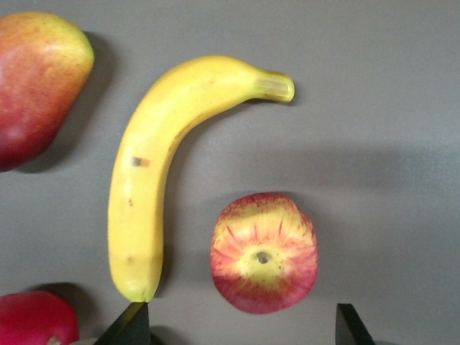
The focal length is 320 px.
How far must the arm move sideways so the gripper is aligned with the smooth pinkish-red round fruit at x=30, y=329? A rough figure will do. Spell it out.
one hundred thirty-nine millimetres left
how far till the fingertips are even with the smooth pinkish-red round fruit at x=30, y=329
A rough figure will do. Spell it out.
thirty-eight millimetres
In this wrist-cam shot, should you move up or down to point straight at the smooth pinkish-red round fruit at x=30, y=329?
down
